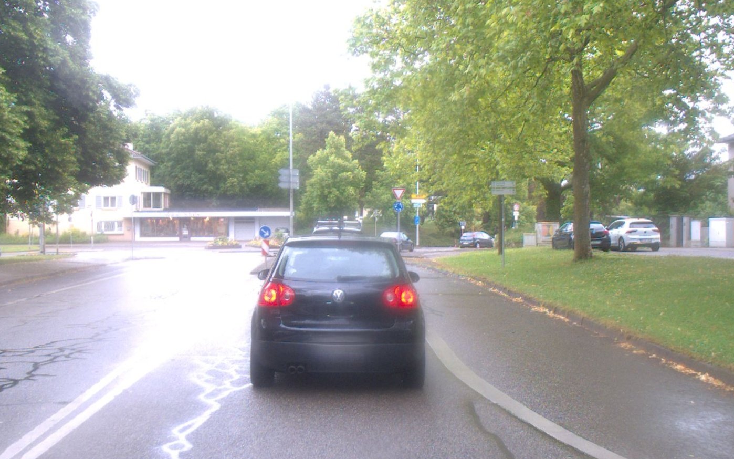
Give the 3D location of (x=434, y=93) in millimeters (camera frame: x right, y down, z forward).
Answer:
(2272, -4376, 28819)

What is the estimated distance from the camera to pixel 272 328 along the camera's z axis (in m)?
7.75

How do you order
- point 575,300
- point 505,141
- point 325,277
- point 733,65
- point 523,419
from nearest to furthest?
point 523,419
point 325,277
point 575,300
point 733,65
point 505,141

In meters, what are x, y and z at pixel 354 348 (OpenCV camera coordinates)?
(-0.11, 1.03, 7.67)

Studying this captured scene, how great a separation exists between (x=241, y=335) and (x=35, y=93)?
25057 millimetres

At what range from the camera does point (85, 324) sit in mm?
14004

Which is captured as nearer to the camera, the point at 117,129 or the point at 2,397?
the point at 2,397

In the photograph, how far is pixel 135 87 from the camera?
36.5 m

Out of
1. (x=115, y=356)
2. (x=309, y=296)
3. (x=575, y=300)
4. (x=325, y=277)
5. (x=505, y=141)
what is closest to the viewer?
(x=309, y=296)

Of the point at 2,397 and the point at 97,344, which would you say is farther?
the point at 97,344

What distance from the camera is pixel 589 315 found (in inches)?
597

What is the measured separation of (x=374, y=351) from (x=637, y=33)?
637 inches

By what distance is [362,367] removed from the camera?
7.66 m

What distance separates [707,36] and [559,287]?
8002mm

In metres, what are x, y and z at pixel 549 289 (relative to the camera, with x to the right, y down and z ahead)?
(4.43, 1.39, 20.77)

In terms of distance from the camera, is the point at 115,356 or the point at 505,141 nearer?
the point at 115,356

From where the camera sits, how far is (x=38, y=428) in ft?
21.4

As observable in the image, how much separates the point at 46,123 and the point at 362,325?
28.9 m

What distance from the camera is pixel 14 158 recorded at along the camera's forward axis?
30.0 m

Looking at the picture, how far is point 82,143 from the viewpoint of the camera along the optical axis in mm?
37815

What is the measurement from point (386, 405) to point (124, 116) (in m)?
35.8

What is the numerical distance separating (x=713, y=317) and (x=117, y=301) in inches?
489

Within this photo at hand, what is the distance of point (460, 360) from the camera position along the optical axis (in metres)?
10.3
